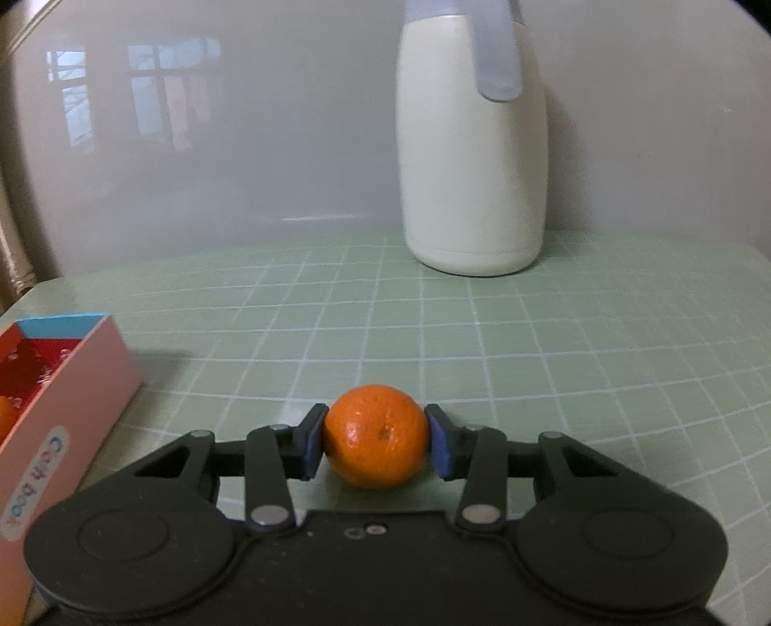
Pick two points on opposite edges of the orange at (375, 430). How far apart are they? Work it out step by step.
Actual size ≈ 3.7 cm
Edges: (375, 384), (375, 488)
Size in pixels = 488 - 384 = 104 px
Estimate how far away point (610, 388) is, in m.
0.174
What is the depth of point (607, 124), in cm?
29.3
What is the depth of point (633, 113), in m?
0.277
